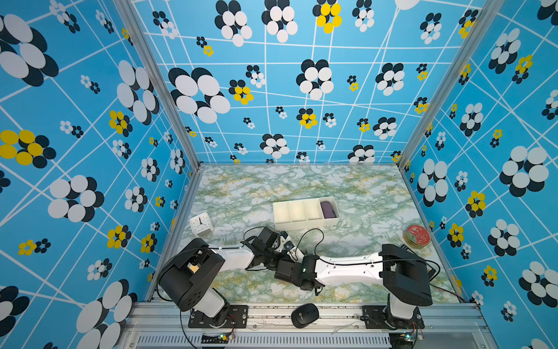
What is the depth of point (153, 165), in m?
0.882
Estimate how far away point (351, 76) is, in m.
0.897
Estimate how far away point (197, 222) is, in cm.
96.4
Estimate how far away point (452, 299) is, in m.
0.789
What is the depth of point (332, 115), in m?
1.042
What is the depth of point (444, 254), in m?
0.935
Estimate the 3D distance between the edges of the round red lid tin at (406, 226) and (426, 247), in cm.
10.5
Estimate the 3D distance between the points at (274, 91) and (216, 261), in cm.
75.9
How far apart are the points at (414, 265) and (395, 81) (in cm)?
77.2
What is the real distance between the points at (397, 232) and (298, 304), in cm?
53.6
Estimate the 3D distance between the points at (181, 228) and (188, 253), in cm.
58.2
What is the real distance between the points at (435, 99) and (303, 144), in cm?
62.5
